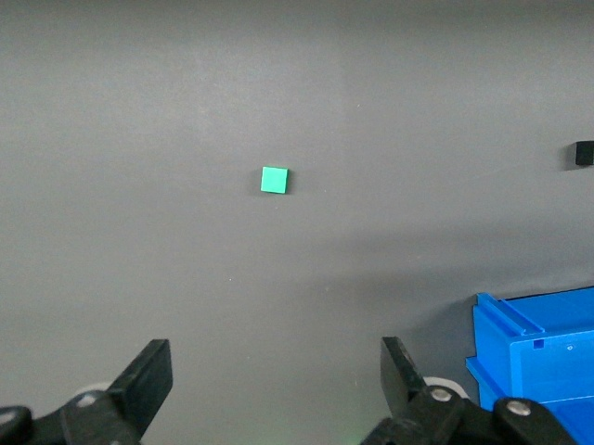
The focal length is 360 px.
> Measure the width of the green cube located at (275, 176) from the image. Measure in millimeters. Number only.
37
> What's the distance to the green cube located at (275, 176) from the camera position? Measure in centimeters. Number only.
52.4
